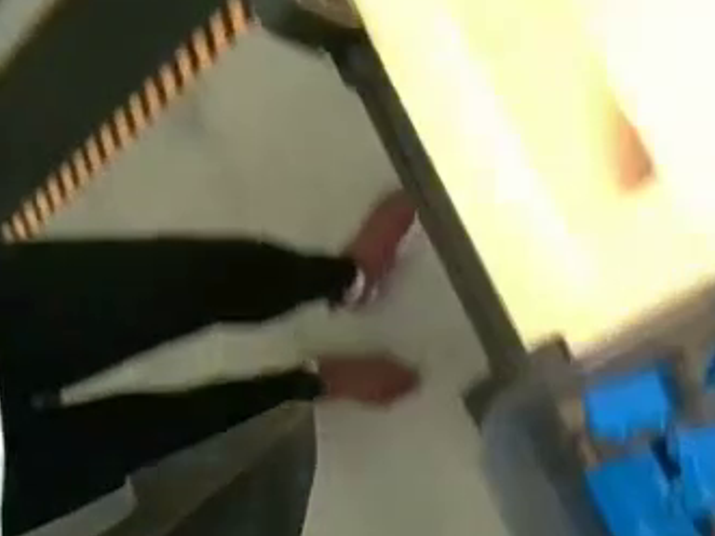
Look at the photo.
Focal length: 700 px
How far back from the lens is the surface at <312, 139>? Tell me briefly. Around 1.40 metres.
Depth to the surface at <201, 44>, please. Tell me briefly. Depth: 1.58 metres.
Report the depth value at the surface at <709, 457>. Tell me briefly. It's about 0.23 metres away.
